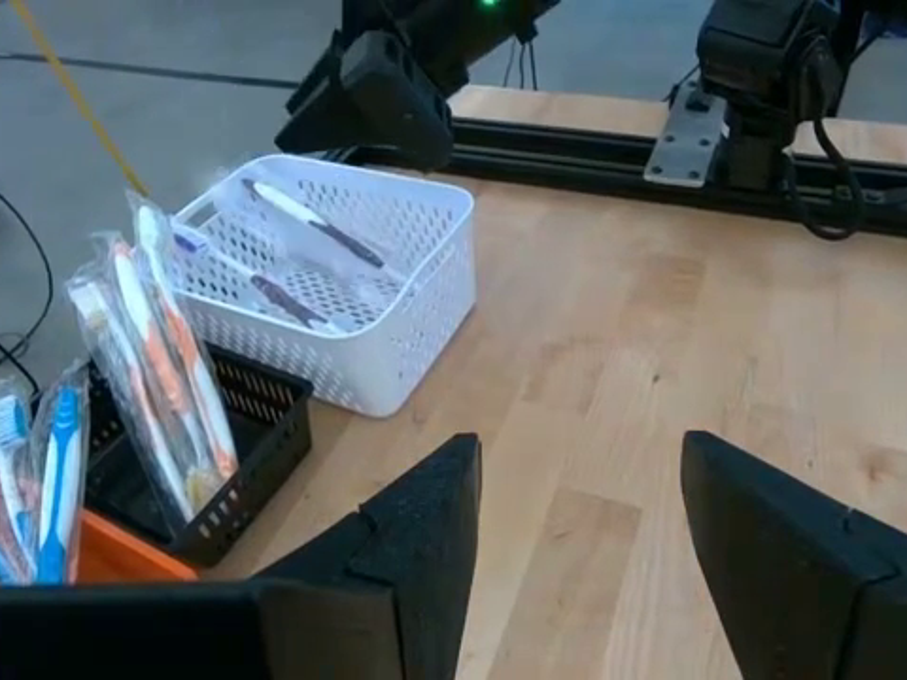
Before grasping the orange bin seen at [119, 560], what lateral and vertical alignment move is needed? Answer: 21 centimeters left and 14 centimeters down, then it's aligned.
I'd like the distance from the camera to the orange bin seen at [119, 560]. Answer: Looks like 29 centimeters.
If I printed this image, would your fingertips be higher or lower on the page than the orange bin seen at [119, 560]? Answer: In the image, the fingertips appear higher than the orange bin seen at [119, 560].
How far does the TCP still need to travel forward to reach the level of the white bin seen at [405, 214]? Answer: Something like 34 centimeters.
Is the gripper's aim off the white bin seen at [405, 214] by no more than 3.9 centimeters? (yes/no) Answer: no
